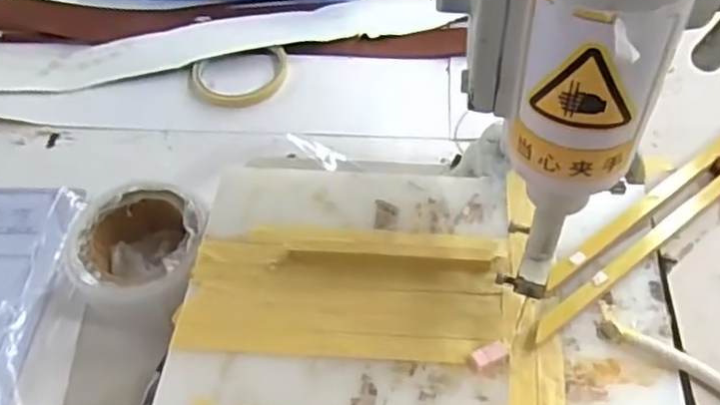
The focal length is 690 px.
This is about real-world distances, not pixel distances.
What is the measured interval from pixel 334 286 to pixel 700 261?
0.231m

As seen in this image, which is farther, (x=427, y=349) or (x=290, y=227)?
(x=290, y=227)

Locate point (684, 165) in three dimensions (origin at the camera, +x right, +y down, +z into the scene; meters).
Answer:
(0.222, -0.026, 0.472)

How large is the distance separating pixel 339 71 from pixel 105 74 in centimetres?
22.0

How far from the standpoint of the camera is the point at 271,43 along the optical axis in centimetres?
66.0

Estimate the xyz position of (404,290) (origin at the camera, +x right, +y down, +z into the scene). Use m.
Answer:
(0.028, 0.055, 0.432)

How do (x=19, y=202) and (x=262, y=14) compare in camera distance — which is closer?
(x=19, y=202)

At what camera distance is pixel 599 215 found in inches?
18.08

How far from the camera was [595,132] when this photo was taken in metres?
0.275

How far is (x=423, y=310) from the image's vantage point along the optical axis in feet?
1.396

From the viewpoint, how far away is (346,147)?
1.914ft

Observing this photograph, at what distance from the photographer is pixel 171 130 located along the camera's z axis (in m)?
0.613

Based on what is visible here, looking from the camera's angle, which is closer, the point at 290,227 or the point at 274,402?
the point at 274,402

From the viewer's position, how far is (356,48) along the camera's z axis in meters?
0.654

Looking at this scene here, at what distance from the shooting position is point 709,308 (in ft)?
1.361

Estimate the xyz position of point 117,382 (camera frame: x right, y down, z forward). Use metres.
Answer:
(-0.165, 0.122, 0.474)

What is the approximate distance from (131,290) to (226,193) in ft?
0.299

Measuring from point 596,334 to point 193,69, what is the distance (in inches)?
16.90

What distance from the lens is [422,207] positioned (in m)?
0.473

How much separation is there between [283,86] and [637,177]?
0.320 metres

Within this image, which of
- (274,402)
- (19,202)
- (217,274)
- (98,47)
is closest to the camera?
(274,402)

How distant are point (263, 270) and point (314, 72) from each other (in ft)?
0.830

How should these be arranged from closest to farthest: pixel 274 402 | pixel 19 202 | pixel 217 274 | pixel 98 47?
1. pixel 274 402
2. pixel 217 274
3. pixel 19 202
4. pixel 98 47
